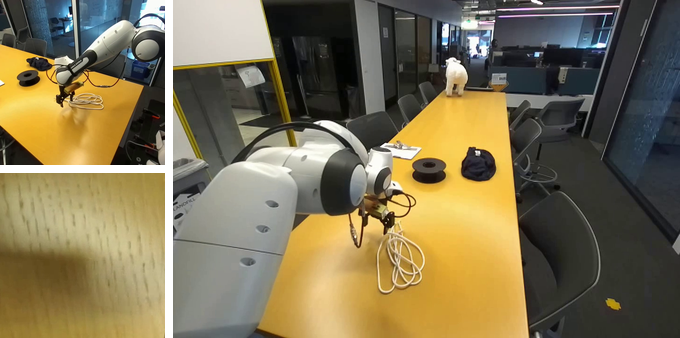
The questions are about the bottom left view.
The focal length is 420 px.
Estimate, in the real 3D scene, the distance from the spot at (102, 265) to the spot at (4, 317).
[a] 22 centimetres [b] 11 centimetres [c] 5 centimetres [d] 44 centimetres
c

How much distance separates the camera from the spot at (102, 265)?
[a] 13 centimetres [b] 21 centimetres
b

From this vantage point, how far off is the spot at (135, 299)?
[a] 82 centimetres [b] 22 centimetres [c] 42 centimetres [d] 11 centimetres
b

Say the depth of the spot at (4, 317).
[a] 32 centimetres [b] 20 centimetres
b

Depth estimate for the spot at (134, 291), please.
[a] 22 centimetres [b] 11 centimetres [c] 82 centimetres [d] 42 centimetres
a

